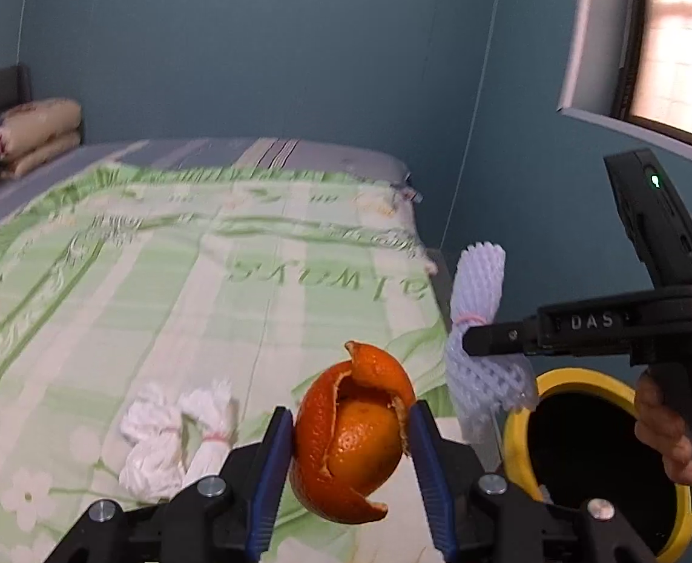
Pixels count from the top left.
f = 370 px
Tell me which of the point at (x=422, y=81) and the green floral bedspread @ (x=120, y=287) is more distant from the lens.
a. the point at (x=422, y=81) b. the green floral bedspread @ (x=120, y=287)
a
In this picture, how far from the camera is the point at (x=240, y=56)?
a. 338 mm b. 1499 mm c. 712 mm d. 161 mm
b
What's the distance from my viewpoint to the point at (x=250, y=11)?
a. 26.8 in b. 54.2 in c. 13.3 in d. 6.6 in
b
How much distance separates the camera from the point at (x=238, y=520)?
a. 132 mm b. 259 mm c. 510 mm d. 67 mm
d
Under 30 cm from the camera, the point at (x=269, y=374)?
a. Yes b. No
b
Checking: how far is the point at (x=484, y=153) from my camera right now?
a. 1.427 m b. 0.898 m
a
